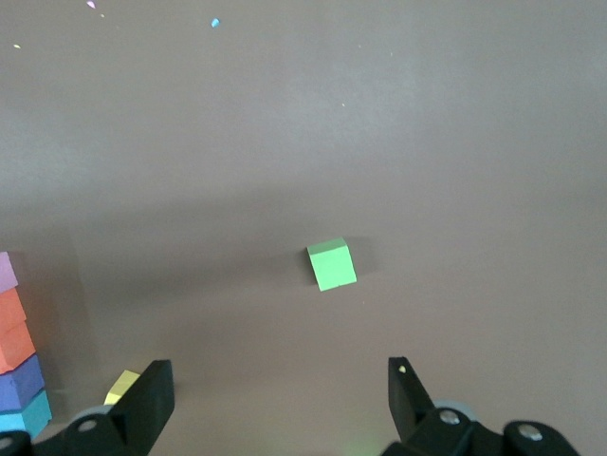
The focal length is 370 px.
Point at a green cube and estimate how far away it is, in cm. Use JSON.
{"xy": [329, 256], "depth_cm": 55.6}
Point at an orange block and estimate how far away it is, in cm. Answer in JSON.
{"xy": [11, 309], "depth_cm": 59.1}
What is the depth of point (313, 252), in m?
0.574
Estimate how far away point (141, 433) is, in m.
0.121
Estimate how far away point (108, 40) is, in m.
0.530
